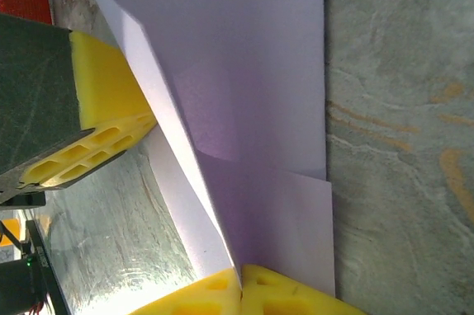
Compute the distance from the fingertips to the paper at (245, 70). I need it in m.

0.060 m

